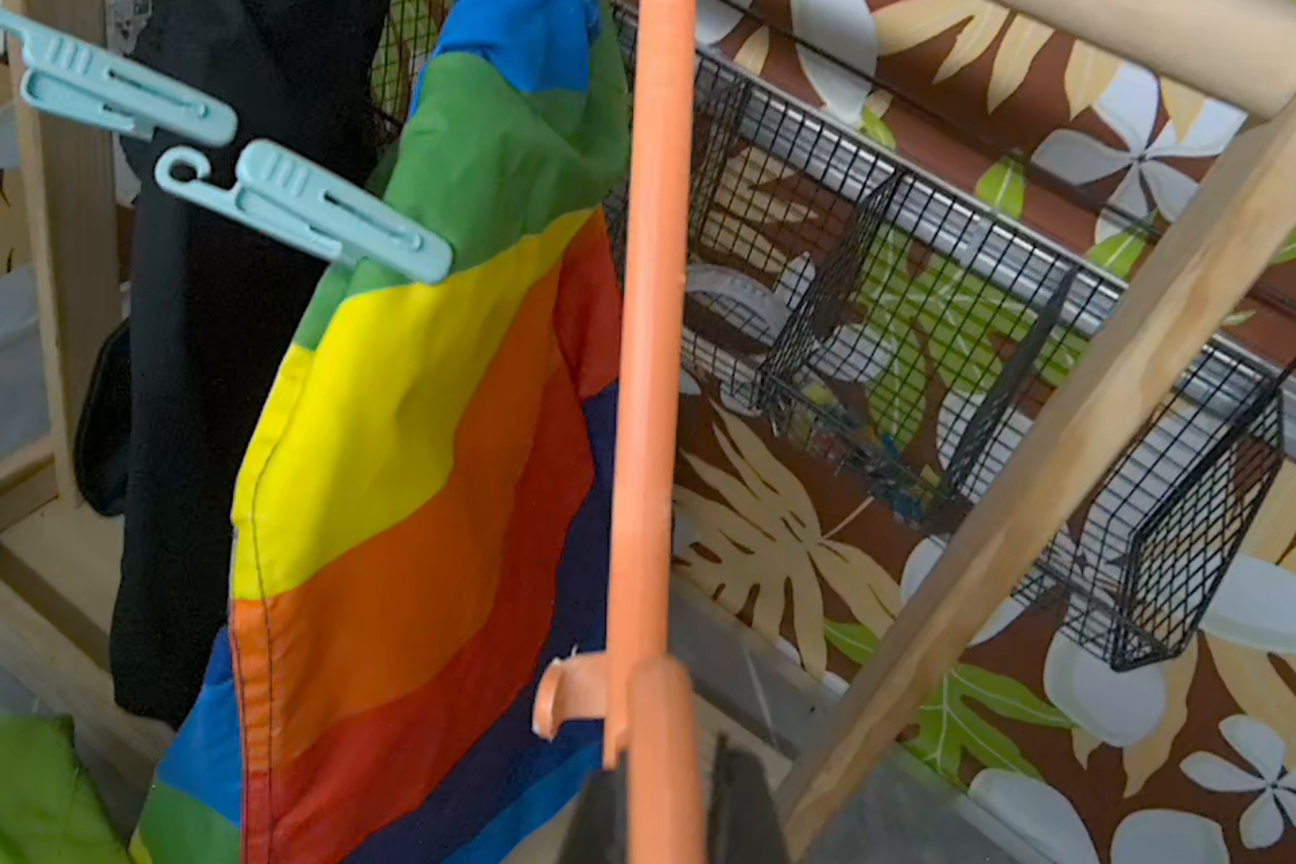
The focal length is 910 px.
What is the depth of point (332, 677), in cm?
27.0
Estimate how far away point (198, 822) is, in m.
0.29
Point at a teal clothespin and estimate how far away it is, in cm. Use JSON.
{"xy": [297, 201], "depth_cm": 23.3}
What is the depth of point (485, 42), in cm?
29.1
